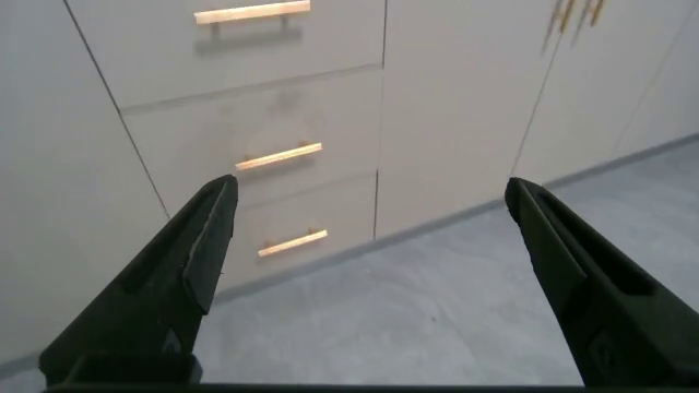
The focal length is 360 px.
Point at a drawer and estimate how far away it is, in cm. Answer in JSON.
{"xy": [168, 58], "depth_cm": 45.9}
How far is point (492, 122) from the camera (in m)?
0.812
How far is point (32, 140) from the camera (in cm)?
45.4
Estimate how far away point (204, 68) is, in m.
0.485
